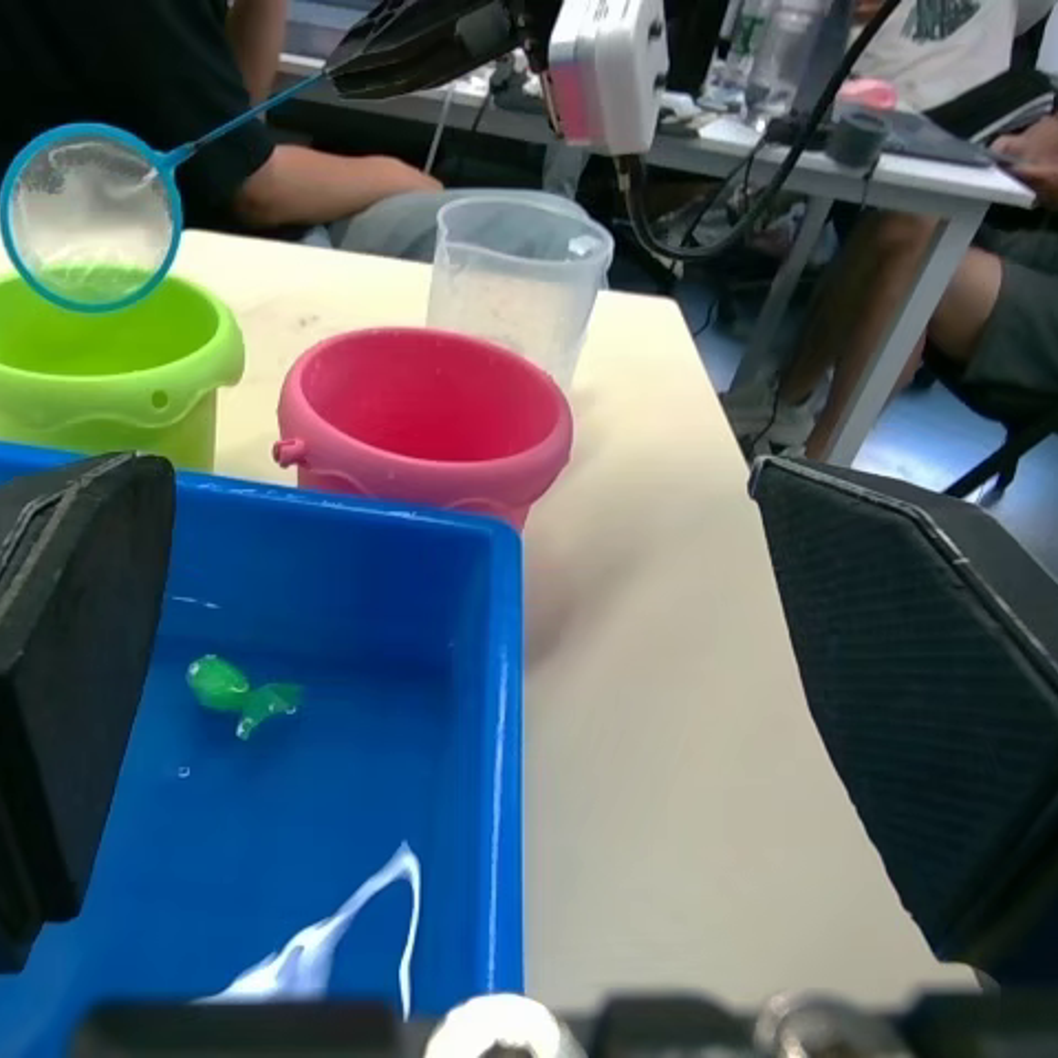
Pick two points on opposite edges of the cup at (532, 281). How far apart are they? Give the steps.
True size ≈ 8.3 cm
Endpoints: (435, 248), (593, 303)
Size in the image = √((593 − 435)² + (303 − 248)²) = 167 px
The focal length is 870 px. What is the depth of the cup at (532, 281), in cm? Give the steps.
Distance from the camera = focal length × true size / size in the image = 870 × 8.3 / 167 = 43.2 cm
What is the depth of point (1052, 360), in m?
1.059
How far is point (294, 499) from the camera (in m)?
0.286
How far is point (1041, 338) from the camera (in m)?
1.057
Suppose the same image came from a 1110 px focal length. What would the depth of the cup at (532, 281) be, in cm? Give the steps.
Distance from the camera = focal length × true size / size in the image = 1110 × 8.3 / 167 = 55.2 cm
